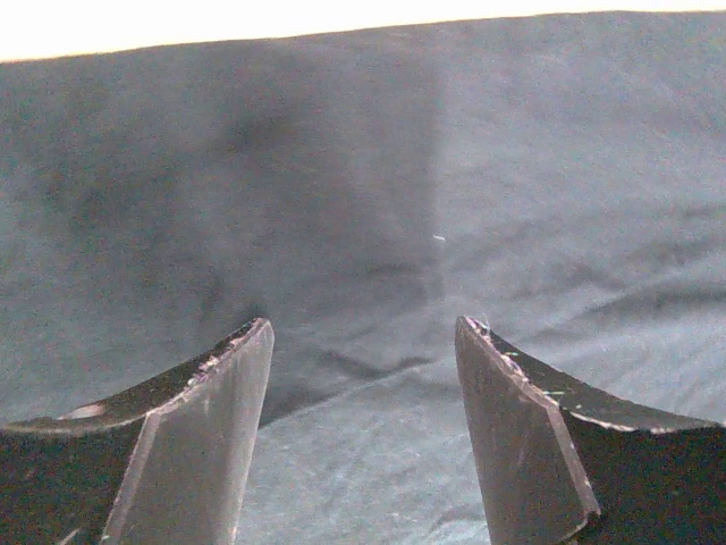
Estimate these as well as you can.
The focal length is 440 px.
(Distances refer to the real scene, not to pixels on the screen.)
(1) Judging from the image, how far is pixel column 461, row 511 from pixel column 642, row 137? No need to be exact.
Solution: I get 7 inches.
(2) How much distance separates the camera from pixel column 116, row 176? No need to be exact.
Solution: 5 inches, roughly.
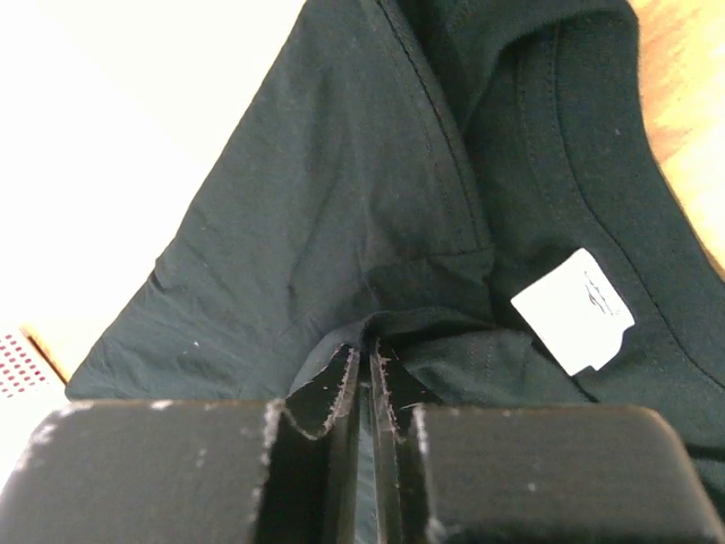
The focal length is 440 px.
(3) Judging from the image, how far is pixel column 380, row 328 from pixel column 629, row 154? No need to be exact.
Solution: I get 4 inches.
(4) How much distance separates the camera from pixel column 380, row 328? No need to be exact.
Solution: 6 inches, roughly.
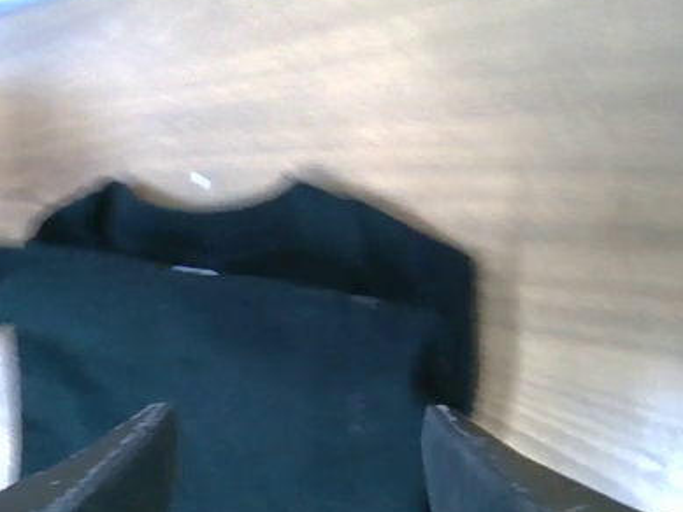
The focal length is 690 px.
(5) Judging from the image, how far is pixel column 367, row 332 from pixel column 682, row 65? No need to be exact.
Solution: I get 5 inches.
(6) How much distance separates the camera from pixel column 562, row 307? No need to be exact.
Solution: 8 inches, roughly.
